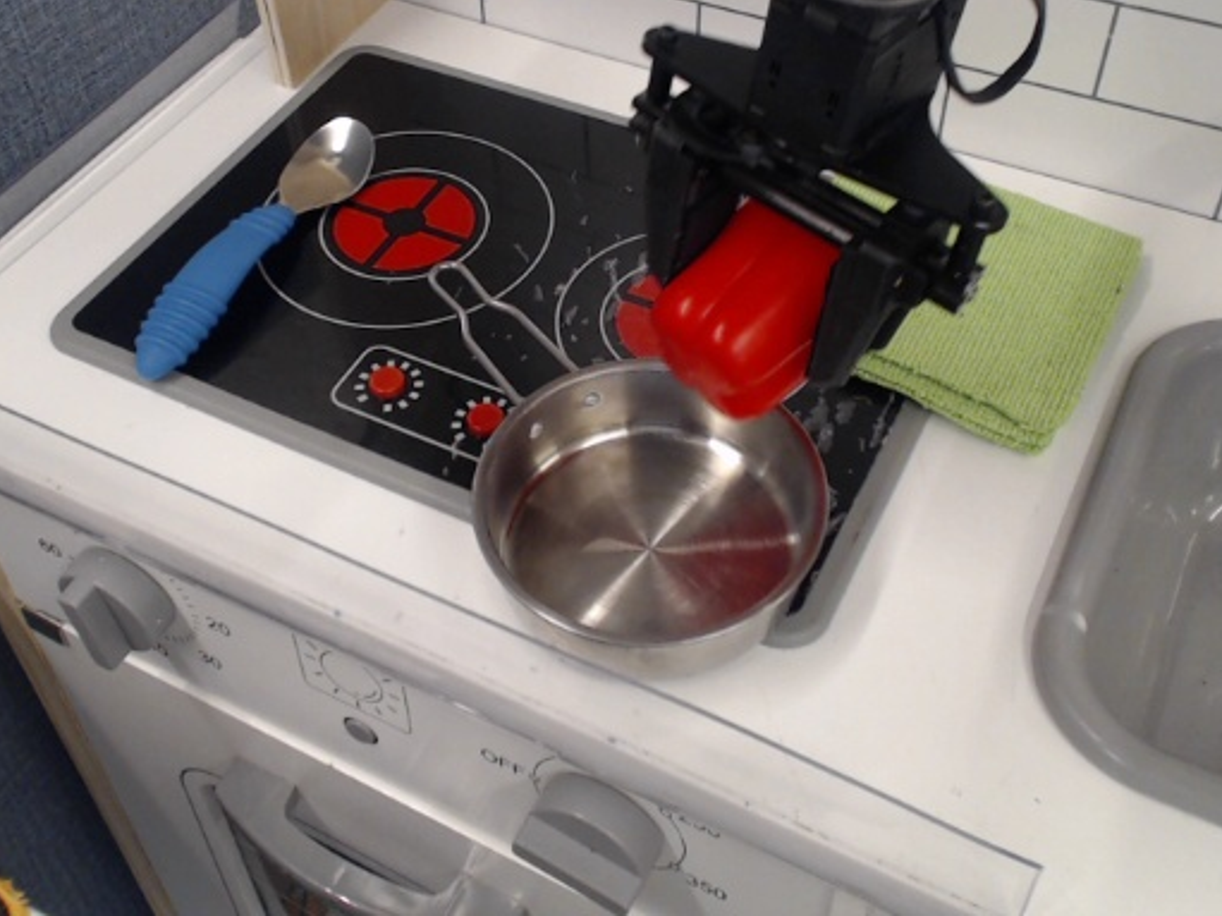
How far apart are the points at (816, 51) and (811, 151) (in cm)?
2.5
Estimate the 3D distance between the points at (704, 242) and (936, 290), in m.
0.075
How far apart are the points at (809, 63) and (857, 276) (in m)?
0.053
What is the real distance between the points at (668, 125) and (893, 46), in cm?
6.5
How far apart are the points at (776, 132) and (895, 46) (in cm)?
3.5
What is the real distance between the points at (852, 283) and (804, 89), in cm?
4.9
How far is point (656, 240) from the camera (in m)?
0.389
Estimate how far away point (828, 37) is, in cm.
32.3
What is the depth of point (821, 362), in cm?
37.2
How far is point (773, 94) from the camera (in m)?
0.342
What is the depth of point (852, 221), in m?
0.353
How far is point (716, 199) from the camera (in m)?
0.391
